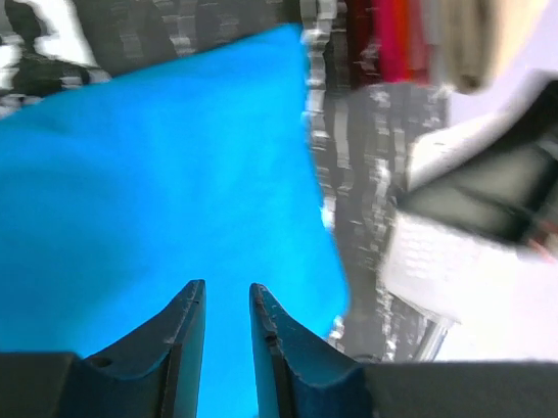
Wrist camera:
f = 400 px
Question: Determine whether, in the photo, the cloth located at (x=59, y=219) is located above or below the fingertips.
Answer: above

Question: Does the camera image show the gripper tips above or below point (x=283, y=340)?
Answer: above

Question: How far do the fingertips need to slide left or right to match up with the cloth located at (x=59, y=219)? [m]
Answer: 0.056 metres to the left

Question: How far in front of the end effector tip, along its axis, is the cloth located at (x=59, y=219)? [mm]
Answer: around 10 millimetres

